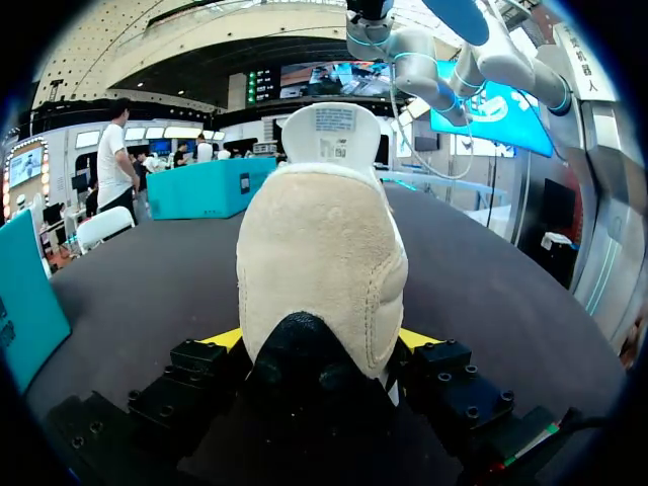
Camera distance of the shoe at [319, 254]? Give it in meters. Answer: 0.062 m.
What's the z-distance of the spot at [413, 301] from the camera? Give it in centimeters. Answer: 19.1 cm.
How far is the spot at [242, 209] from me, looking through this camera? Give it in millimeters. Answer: 528 mm.
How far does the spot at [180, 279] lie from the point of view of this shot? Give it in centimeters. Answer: 21.8 cm.
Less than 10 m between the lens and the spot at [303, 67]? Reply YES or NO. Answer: YES.
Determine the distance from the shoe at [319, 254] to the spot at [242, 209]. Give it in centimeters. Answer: 52.0 cm.
